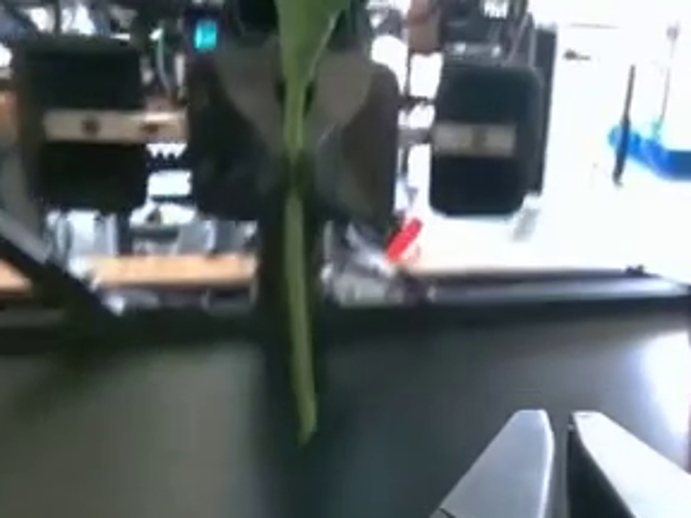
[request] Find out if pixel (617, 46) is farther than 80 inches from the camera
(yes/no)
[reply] Yes.
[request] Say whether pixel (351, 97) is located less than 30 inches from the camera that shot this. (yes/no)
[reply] Yes.
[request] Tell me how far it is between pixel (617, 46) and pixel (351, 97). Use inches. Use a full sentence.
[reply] The Euclidean distance from pixel (617, 46) to pixel (351, 97) measures 168 inches.
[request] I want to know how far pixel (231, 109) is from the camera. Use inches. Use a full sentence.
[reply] Pixel (231, 109) lies at roughly 11 inches from the camera.
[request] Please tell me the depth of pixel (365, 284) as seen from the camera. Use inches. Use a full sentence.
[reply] Seen from the camera, pixel (365, 284) lies at a depth of 26 inches.
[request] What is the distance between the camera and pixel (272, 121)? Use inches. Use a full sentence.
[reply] The camera is separated from pixel (272, 121) by 11 inches.
